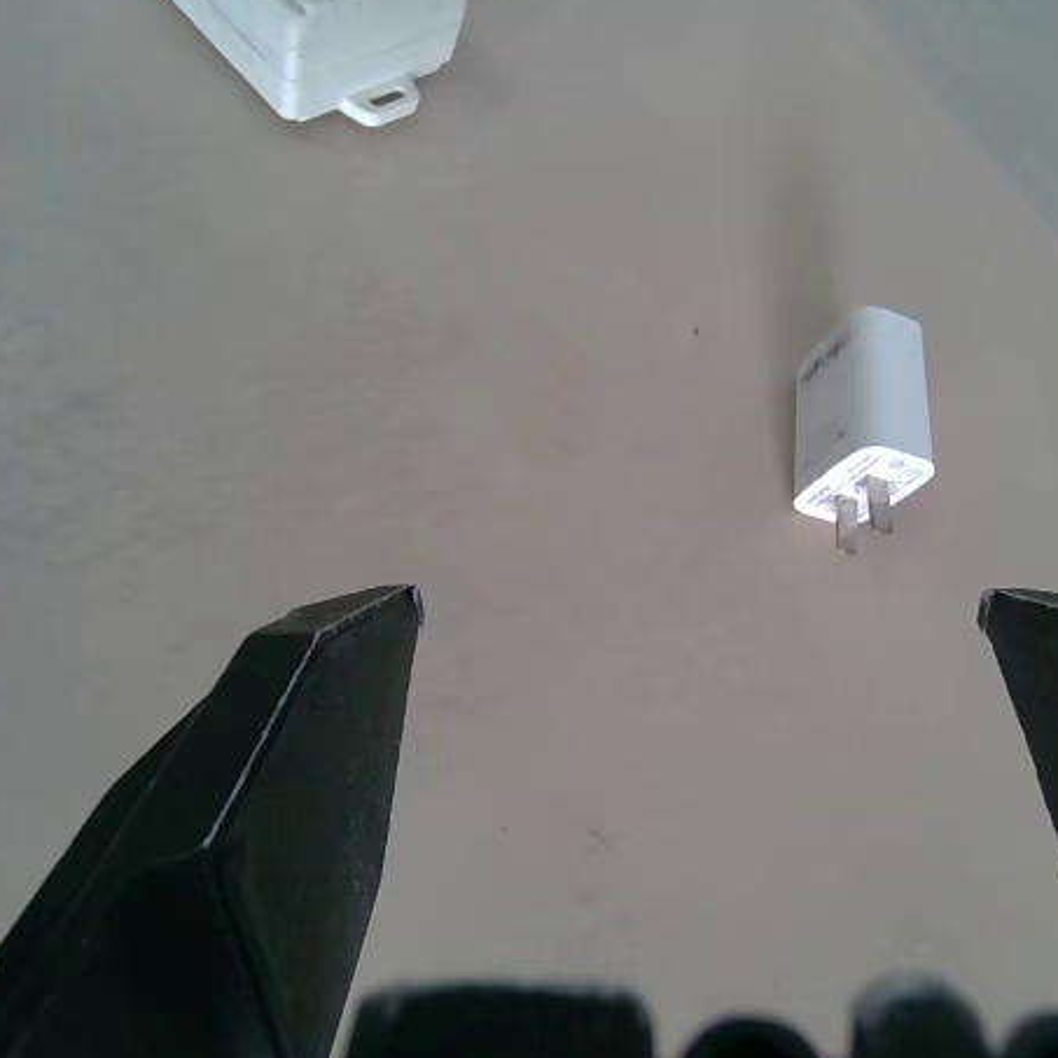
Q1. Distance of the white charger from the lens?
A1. 23.8 centimetres

